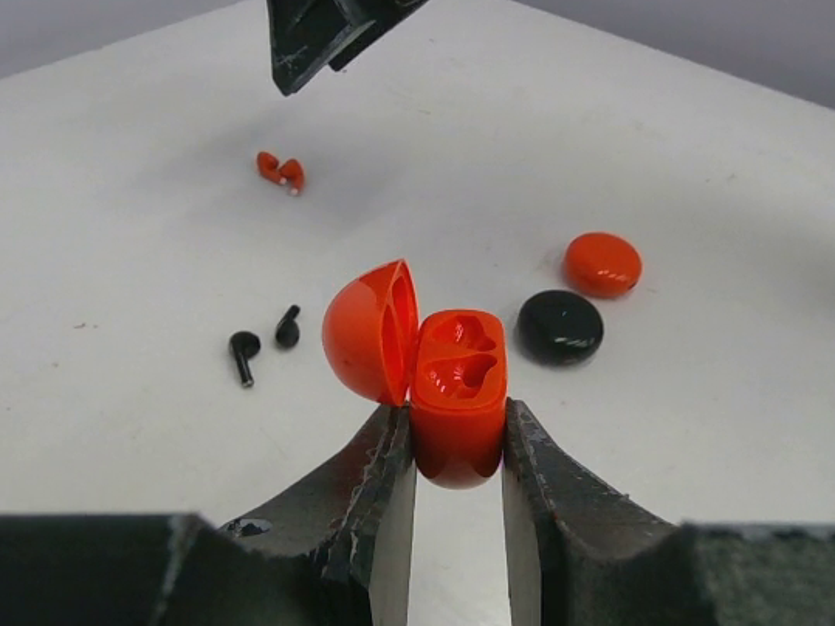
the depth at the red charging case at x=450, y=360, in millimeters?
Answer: Roughly 135 millimeters.
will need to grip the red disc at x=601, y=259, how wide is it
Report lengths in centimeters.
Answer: Maybe 4.9 centimeters.
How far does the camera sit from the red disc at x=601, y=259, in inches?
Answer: I'd say 15.0 inches.
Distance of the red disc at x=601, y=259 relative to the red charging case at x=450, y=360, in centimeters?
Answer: Roughly 26.7 centimeters in a straight line.
